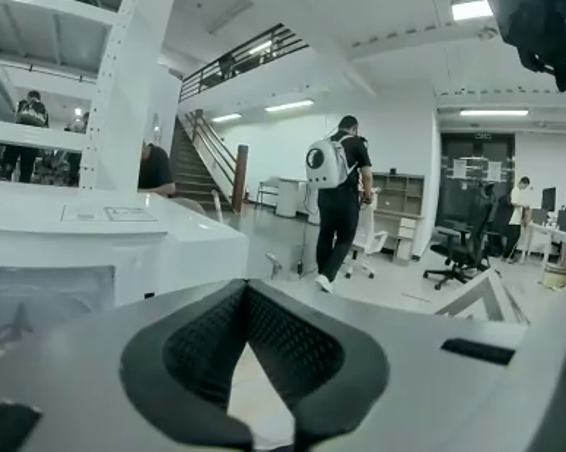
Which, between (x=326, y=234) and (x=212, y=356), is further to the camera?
(x=326, y=234)

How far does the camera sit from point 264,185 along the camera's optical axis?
4602 mm

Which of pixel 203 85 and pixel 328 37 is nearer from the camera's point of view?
pixel 328 37

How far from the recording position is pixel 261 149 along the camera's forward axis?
181.08 inches

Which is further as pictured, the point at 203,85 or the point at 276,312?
the point at 203,85

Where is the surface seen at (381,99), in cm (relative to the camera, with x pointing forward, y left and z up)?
(321.0, -172.8, 200.5)

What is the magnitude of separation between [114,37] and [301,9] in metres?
2.130

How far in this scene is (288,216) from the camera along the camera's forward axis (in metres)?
4.279

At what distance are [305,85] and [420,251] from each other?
11.000 feet

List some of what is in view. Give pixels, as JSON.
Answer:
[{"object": "backpack", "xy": [326, 164]}]

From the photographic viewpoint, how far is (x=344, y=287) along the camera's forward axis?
88.02 inches

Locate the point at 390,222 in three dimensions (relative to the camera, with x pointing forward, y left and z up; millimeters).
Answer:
(3305, -1623, 12)

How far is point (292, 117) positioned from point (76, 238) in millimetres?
4601

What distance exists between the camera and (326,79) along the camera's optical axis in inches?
124.84

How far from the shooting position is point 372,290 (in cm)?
221.9

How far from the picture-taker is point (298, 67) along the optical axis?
2.817 metres

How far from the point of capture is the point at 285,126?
4243 millimetres

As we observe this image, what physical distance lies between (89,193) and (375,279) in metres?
2.678
